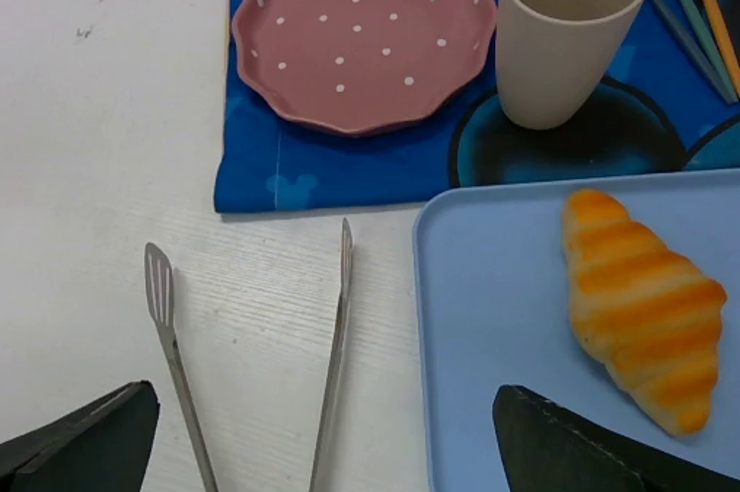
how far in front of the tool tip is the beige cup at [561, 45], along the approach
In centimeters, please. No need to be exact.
Around 23 cm forward.
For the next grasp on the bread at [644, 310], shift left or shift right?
Hmm, right.
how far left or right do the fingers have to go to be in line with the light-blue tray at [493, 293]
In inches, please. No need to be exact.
Best guess: 4 in right.
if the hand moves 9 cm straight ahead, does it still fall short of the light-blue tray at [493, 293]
Yes.
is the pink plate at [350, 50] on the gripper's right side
Yes.
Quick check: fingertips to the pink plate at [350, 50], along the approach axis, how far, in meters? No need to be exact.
Looks like 0.35 m.
